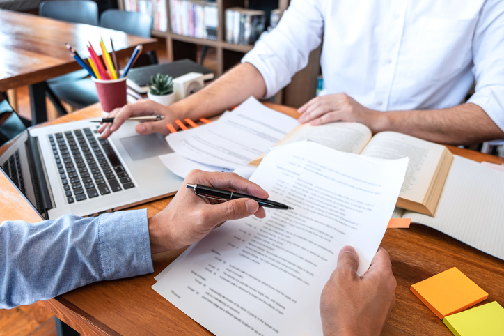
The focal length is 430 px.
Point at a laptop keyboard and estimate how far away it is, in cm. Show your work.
Position in the image: (88, 165)
Endpoints: (49, 134), (117, 192)
Span in pixels = √((117 − 49)² + (192 − 134)²) = 89 px
True span ≈ 14.2 cm
Distance from the camera = focal length × true span ÷ span in pixels = 430 × 14.2 ÷ 89 = 68.6 cm
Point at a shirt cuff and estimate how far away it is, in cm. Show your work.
Position in the image: (124, 244)
Endpoints: (123, 211), (125, 277)
Span in pixels = √((125 − 123)² + (277 − 211)²) = 66 px
True span ≈ 8.0 cm
Distance from the camera = focal length × true span ÷ span in pixels = 430 × 8.0 ÷ 66 = 52.1 cm
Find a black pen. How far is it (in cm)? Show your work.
Position in the image: (233, 196)
Endpoints: (186, 186), (292, 208)
Span in pixels = √((292 − 186)² + (208 − 186)²) = 108 px
True span ≈ 13.6 cm
Distance from the camera = focal length × true span ÷ span in pixels = 430 × 13.6 ÷ 108 = 54.1 cm
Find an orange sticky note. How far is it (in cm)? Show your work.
Position in the image: (448, 293)
Endpoints: (411, 291), (487, 293)
Span in pixels = √((487 − 411)² + (293 − 291)²) = 76 px
True span ≈ 8.9 cm
Distance from the camera = focal length × true span ÷ span in pixels = 430 × 8.9 ÷ 76 = 50.4 cm
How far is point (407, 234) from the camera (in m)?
0.590
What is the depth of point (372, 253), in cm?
50.5
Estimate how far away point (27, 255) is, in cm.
49.9
